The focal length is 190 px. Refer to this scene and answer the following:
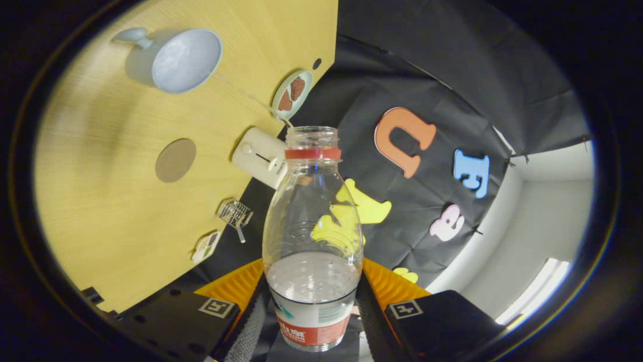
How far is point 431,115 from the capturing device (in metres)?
0.810

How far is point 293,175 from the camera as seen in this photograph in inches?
4.01

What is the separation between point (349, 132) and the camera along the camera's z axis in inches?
31.52

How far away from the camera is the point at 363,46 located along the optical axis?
0.722m

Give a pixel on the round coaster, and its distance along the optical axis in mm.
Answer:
(175, 160), 301 mm

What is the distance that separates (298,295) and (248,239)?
0.865 meters

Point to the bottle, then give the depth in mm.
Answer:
(312,241), 92 mm

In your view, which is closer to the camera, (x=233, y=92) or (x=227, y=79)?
(x=227, y=79)

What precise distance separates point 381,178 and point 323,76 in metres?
0.605

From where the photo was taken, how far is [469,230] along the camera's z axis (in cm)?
97.7

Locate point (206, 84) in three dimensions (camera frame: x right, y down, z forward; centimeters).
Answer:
(-19.8, -19.4, 25.0)

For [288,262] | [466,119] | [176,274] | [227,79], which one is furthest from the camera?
[466,119]

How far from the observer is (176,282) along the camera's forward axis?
721 millimetres

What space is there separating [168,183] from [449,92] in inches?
48.85

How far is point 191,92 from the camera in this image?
9.16 inches

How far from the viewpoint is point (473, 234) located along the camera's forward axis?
99.4 centimetres

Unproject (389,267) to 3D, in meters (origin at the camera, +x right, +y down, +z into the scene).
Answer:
(0.397, 0.570, 0.954)

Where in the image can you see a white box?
[259,156]

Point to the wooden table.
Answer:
(109, 200)

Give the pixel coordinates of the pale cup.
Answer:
[176,59]

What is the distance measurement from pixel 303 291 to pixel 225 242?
936 mm

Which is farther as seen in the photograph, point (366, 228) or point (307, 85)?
point (366, 228)
